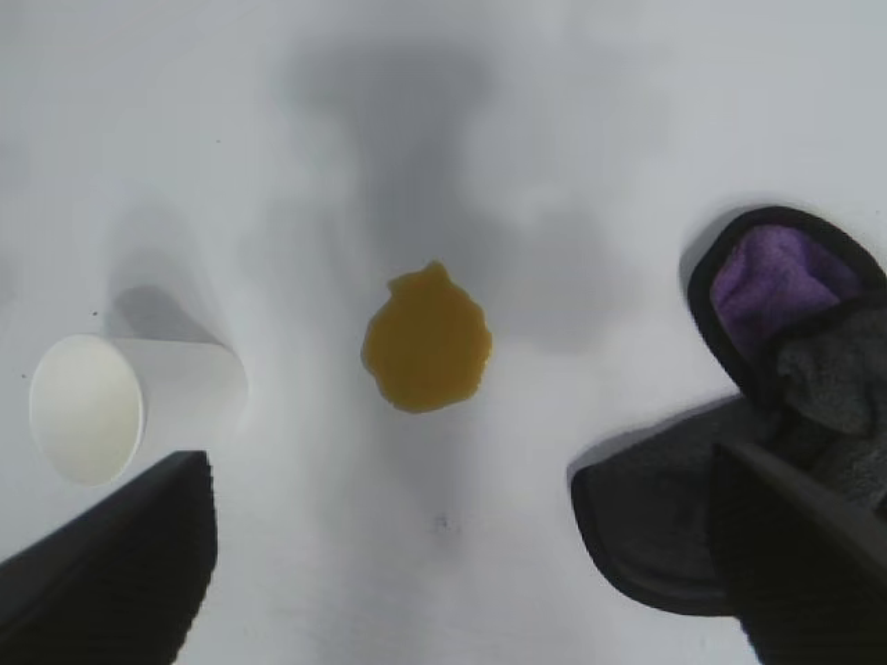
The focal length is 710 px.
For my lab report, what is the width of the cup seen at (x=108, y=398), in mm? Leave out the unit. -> 55
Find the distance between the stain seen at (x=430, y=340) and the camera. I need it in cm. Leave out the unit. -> 33
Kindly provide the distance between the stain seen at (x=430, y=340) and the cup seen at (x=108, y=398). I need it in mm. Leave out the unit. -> 165
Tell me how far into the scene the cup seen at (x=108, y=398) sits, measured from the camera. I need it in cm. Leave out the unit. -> 36
